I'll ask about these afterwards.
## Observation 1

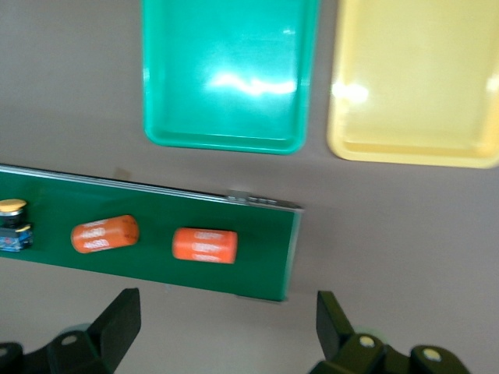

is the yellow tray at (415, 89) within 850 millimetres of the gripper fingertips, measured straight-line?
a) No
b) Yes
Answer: b)
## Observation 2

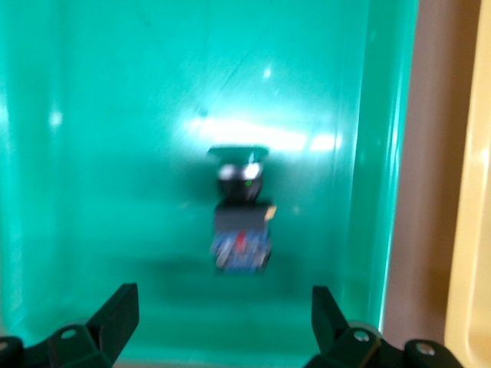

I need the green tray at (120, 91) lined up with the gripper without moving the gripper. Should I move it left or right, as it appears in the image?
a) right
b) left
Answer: a)
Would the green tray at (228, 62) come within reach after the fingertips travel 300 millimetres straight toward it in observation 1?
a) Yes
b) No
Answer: b)
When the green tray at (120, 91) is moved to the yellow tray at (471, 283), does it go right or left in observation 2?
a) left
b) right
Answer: b)
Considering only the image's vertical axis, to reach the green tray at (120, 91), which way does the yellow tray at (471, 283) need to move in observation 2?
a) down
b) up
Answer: b)
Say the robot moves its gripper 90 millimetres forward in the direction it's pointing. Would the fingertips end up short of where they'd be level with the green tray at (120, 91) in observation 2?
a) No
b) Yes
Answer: a)
